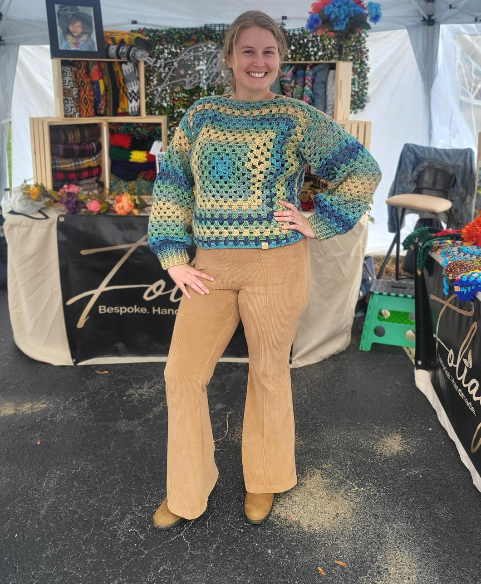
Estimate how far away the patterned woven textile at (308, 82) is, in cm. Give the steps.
Edges: (309, 64), (307, 103)
Physical span ≈ 22.8 cm
Span in the image = √((309 − 307)² + (103 − 64)²) = 39 px
Focal length ≈ 530 px
Distance from the camera = focal length × physical span / span in the image = 530 × 22.8 / 39 = 309.8 cm
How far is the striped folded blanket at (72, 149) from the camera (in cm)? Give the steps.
Edges: (51, 153), (100, 147)
Physical span ≈ 30.4 cm
Span in the image = √((100 − 51)² + (153 − 147)²) = 49 px
Distance from the camera = focal length × physical span / span in the image = 530 × 30.4 / 49 = 328.8 cm
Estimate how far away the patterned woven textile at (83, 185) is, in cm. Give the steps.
Edges: (53, 184), (103, 186)
Physical span ≈ 31.0 cm
Span in the image = √((103 − 53)² + (186 − 184)²) = 50 px
Distance from the camera = focal length × physical span / span in the image = 530 × 31.0 / 50 = 328.6 cm
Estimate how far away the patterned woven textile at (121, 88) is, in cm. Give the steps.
Edges: (118, 61), (123, 115)
Physical span ≈ 33.3 cm
Span in the image = √((123 − 118)² + (115 − 61)²) = 54 px
Distance from the camera = focal length × physical span / span in the image = 530 × 33.3 / 54 = 326.8 cm
